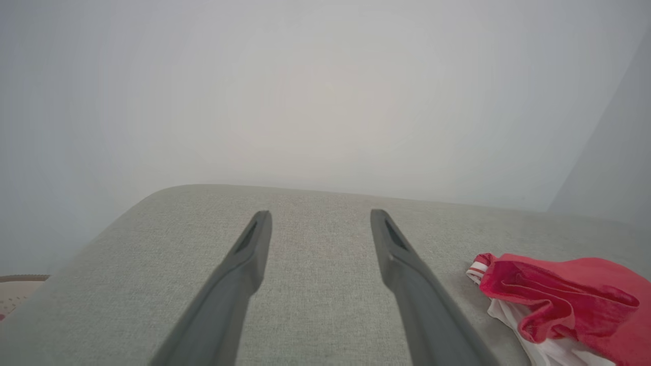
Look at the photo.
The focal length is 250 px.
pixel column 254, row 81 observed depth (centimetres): 50
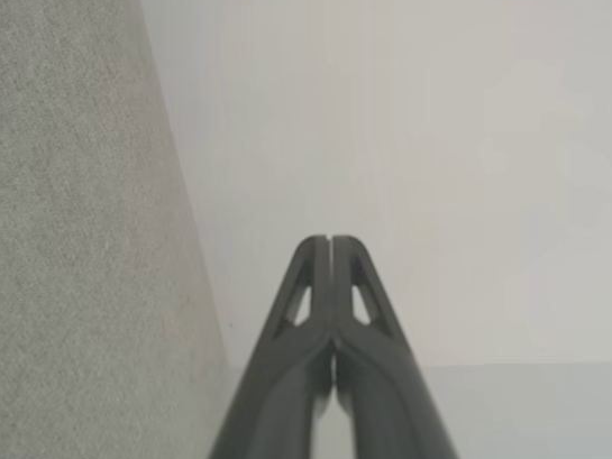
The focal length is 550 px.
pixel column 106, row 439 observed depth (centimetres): 27
